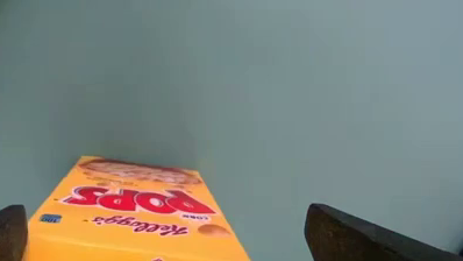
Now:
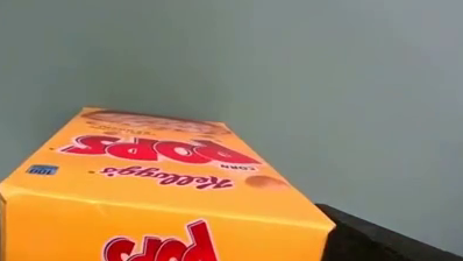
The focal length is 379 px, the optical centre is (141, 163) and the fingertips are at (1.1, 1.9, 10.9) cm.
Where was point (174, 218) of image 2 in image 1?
[141, 257]
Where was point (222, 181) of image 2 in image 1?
[180, 228]
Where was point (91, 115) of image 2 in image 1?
[87, 165]
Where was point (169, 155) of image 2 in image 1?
[144, 206]
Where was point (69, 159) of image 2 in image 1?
[69, 208]
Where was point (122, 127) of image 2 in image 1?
[112, 178]
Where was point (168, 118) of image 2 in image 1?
[151, 167]
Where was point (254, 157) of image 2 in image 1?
[211, 207]
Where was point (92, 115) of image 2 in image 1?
[88, 165]
